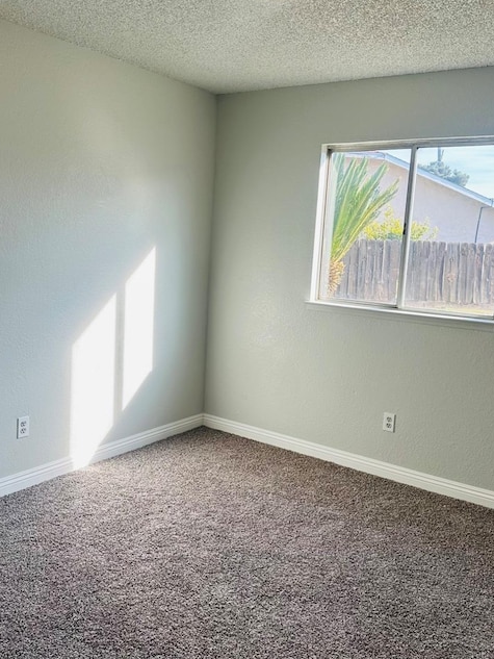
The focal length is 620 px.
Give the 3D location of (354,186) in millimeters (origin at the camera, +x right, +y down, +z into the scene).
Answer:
(677, -901, 3912)

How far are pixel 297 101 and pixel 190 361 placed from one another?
1.91 meters

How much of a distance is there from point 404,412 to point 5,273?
7.77 ft

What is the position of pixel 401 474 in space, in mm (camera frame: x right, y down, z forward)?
(929, 866, 3740)

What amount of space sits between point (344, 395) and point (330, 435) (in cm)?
29

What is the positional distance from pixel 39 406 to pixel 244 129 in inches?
88.7

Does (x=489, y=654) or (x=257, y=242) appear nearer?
(x=489, y=654)

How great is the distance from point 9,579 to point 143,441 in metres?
1.66

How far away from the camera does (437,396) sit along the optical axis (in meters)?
3.59

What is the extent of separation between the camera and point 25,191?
3.19 m

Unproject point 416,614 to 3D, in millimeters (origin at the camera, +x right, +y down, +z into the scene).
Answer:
(656, 1102, 2422)

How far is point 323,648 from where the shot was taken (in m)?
2.20

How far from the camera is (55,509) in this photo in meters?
3.15

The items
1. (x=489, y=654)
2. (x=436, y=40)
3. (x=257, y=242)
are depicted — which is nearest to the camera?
(x=489, y=654)

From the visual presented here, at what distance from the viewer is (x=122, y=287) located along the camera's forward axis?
12.5ft

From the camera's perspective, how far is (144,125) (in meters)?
3.80

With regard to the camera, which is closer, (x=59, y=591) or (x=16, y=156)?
(x=59, y=591)

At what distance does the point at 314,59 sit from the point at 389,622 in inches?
108

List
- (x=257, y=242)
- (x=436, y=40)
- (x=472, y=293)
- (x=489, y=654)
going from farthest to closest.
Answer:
(x=257, y=242) > (x=472, y=293) > (x=436, y=40) > (x=489, y=654)

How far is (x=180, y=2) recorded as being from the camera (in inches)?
101

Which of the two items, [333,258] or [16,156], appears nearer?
[16,156]

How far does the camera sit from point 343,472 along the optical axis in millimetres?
3859

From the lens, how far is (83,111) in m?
3.42
